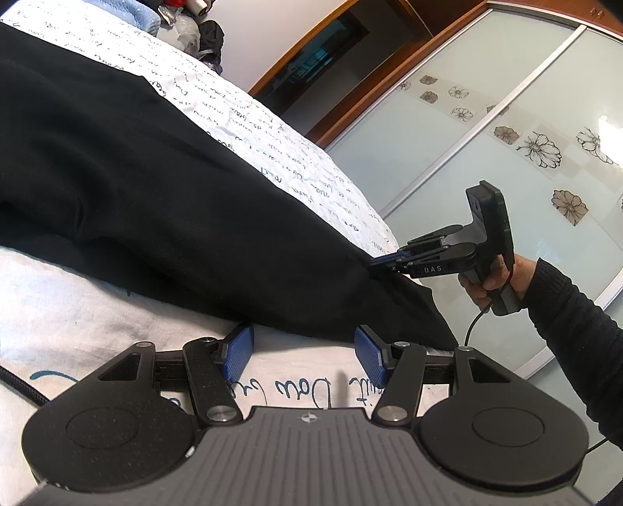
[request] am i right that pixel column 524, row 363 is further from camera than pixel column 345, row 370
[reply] yes
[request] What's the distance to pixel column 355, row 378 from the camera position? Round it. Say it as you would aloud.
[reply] eighteen centimetres
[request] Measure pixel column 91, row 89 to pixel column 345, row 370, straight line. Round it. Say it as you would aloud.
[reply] twenty-nine centimetres
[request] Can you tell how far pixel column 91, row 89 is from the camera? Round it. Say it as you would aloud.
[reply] fifteen centimetres
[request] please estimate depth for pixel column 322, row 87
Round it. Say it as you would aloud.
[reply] three hundred sixty-four centimetres
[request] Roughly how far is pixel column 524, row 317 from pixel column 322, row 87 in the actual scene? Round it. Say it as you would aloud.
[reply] four hundred five centimetres
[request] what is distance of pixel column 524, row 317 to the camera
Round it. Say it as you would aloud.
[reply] fifty-nine centimetres
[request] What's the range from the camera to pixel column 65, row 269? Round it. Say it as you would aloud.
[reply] eight centimetres
